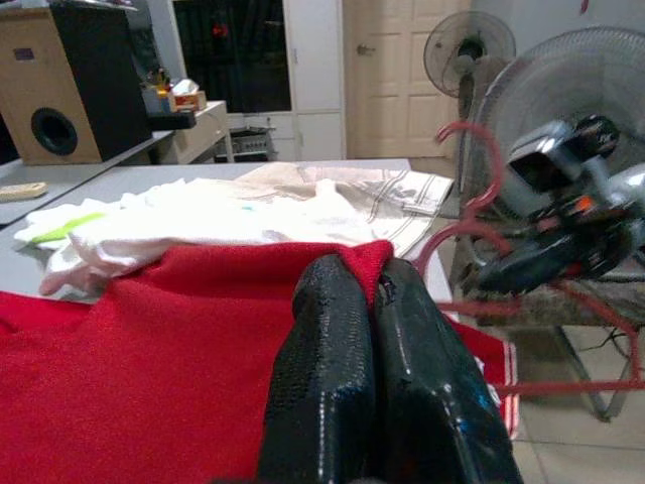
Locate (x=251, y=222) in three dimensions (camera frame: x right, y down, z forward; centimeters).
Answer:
(-8.8, -2.2, 49.2)

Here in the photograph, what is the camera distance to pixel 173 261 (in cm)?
39.1

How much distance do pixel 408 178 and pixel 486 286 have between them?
1.309 feet

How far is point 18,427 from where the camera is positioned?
0.997ft

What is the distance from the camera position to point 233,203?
0.574 m

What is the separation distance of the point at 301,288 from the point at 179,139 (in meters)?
1.339

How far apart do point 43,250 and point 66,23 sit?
0.550 meters

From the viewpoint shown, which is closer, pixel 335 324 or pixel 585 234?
pixel 335 324

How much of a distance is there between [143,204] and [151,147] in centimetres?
53.5

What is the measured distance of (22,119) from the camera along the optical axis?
3.149 ft

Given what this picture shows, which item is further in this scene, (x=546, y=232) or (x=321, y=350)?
(x=546, y=232)

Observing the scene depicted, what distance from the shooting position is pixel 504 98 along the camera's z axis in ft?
3.118

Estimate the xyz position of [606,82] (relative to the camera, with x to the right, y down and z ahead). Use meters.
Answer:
(0.565, -0.319, 0.821)

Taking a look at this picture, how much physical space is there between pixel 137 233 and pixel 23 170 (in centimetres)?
75.7

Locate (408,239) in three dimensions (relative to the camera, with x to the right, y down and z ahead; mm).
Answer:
(117, -2, 578)

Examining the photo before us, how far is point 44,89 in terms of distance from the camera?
917 mm

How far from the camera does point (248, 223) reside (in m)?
0.488

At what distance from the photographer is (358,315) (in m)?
0.069

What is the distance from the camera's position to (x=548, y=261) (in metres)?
0.288

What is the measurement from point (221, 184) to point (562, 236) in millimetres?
561

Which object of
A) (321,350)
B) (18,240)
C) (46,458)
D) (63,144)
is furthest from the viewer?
(63,144)

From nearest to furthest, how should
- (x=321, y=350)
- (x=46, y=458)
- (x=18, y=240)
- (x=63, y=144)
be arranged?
(x=321, y=350), (x=46, y=458), (x=18, y=240), (x=63, y=144)

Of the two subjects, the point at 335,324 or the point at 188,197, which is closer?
the point at 335,324
